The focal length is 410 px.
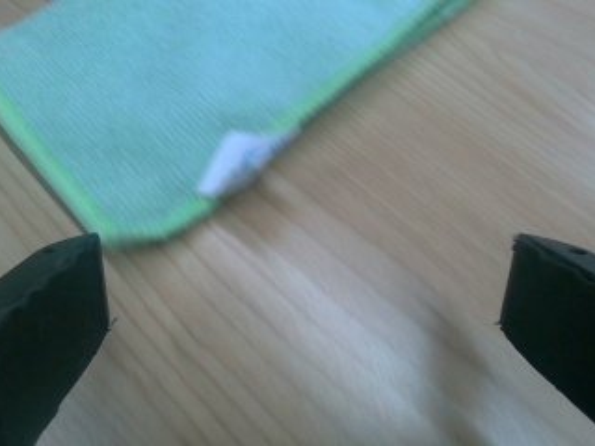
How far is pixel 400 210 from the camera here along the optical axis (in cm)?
13.1

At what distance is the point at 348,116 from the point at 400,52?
0.040 metres

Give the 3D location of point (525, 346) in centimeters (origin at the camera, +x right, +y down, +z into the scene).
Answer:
(4.5, 2.4, 8.3)

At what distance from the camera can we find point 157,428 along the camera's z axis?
0.100 m

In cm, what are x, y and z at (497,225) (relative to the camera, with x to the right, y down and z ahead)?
(6.1, 0.1, 13.0)

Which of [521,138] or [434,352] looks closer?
[434,352]

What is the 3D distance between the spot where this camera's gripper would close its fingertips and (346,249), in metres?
0.019

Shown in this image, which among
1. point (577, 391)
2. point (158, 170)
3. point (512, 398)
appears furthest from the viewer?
point (158, 170)

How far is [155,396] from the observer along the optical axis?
0.103m

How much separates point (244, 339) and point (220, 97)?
0.084 meters

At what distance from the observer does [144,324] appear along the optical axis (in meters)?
0.112

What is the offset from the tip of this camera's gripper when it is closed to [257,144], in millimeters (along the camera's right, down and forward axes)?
(-13, -32, 17)

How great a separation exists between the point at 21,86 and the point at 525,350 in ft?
0.588

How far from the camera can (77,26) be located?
16.0 centimetres

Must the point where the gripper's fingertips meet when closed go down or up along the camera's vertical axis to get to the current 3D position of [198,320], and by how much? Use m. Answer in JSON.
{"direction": "down", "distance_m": 0.021}

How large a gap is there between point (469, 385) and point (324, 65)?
0.115 metres

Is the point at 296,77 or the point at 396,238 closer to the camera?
the point at 396,238

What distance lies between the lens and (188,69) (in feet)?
0.490

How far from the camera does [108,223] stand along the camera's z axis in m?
0.120

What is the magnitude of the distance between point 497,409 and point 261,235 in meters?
0.078

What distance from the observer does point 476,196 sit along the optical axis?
0.134 metres

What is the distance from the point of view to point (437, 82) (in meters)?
0.157

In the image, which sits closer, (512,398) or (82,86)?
(512,398)

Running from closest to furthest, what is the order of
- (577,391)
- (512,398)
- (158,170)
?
(577,391) < (512,398) < (158,170)

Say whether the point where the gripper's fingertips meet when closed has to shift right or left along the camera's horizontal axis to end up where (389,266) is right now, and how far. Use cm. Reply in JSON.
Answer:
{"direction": "right", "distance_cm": 2.7}

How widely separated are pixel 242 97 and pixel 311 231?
2.17 inches

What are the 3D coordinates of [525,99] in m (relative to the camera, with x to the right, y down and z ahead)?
(0.083, -0.045, 0.154)
